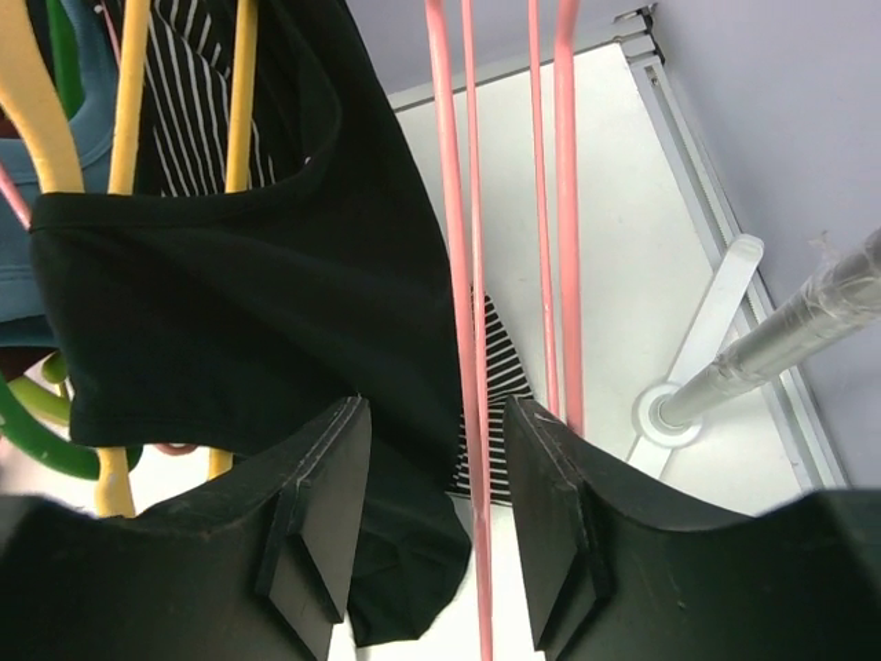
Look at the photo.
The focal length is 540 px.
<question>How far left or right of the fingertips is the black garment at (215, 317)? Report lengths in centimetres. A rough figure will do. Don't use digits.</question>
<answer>eight centimetres to the left</answer>
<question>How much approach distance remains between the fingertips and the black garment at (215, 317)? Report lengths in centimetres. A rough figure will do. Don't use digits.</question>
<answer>five centimetres</answer>
